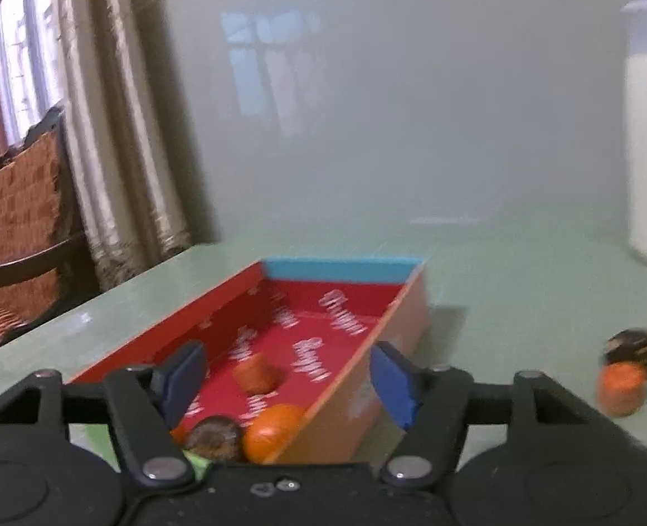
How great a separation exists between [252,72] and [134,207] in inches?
13.82

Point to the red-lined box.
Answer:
[343, 268]

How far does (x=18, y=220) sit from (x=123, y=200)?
1.971 ft

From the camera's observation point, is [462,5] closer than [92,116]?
Yes

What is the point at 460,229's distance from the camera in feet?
1.782

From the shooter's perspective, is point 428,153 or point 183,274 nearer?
point 428,153

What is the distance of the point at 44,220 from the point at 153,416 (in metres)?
1.020

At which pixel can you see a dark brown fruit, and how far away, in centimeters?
(215, 438), 20.9 centimeters

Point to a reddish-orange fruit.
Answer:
[256, 371]

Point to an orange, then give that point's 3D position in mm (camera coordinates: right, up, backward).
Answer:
[272,429], at (-25, -84, -197)

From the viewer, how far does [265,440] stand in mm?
194

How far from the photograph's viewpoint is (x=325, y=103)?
22.89 inches

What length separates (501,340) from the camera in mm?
295

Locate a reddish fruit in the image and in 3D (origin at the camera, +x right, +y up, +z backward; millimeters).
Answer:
[622,387], at (169, -70, -181)

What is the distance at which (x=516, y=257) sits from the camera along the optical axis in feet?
1.397

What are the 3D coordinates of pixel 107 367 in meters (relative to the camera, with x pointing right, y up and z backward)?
(-0.147, -0.073, -0.252)

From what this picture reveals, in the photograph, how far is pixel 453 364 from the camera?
282mm

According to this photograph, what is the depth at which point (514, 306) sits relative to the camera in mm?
337

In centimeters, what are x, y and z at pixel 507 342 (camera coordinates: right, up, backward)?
(14.0, -6.0, -28.9)

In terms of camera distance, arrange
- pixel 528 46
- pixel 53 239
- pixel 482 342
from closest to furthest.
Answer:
1. pixel 482 342
2. pixel 528 46
3. pixel 53 239

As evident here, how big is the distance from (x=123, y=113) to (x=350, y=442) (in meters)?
0.750

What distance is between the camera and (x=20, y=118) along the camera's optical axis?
5.073 feet
